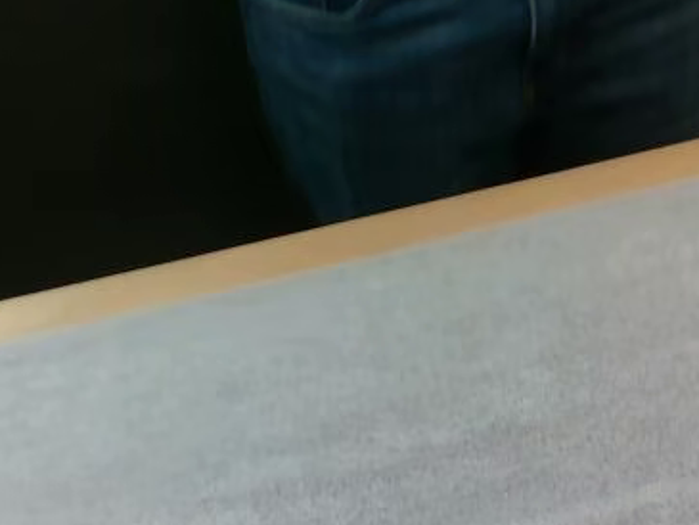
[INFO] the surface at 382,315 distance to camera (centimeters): 67.4
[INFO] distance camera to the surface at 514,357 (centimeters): 62.5
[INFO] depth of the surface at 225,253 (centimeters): 75.2
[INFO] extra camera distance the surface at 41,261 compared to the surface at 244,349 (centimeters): 36.0
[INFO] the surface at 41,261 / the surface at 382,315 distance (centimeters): 45.9
